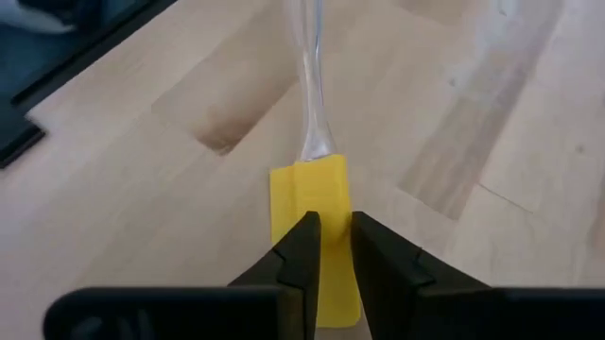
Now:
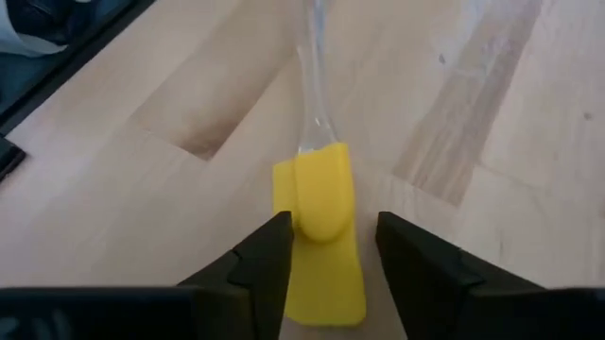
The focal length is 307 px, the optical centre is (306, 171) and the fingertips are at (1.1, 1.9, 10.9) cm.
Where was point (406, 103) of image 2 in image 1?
[415, 120]
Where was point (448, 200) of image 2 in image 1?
[448, 215]
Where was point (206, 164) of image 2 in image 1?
[221, 161]
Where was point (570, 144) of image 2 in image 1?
[561, 173]
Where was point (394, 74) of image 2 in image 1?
[406, 91]
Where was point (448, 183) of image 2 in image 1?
[449, 199]
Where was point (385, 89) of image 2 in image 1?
[396, 105]
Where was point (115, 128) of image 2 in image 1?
[133, 115]
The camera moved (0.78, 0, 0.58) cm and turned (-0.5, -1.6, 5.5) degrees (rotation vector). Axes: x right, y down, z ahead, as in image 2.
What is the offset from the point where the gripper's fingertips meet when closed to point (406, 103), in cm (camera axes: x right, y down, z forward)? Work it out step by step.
Same point in image 1: (415, 120)
Lens distortion: small
Without the rotation = (415, 120) rotated by (0.5, 1.6, -5.5) degrees = (419, 106)
Shift in x = 419 − 406 = 13 px
Pixels from centre = 419 − 306 = 113 px
Depth = (focal length × move right − pixels from centre × move ahead) ÷ shift = (307 × 0.78 − 113 × 0.58) ÷ 13 = (239.46 − 65.54) ÷ 13 = 173.92 ÷ 13 = 13.4 cm
Right of the camera = (x − centre x) × depth ÷ focal length = (406 − 306) × 13.4 ÷ 307 = 4.4 cm
Down from the camera = (y − centre y) × depth ÷ focal length = (103 − 171) × 13.4 ÷ 307 = -3.0 cm
From the fingertips = (right, down, depth) − fingertips = (4.4, -3.0, 13.4) − (1.1, 1.9, 10.9) = (3.3, -4.9, 2.5) cm
Between the fingers? no
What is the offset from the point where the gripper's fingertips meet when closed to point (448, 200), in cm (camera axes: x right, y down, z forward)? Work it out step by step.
Same point in image 1: (448, 215)
Lens distortion: small
Without the rotation = (448, 215) rotated by (0.5, 1.6, -5.5) degrees = (462, 198)
Shift in x = 462 − 448 = 14 px
Pixels from centre = 462 − 306 = 156 px
Depth = (focal length × move right − pixels from centre × move ahead) ÷ shift = (307 × 0.78 − 156 × 0.58) ÷ 14 = (239.46 − 90.48) ÷ 14 = 148.98 ÷ 14 = 10.6 cm
Right of the camera = (x − centre x) × depth ÷ focal length = (448 − 306) × 10.6 ÷ 307 = 4.9 cm
Down from the camera = (y − centre y) × depth ÷ focal length = (200 − 171) × 10.6 ÷ 307 = 1.0 cm
From the fingertips = (right, down, depth) − fingertips = (4.9, 1.0, 10.6) − (1.1, 1.9, 10.9) = (3.8, -0.9, -0.3) cm
Between the fingers? maybe
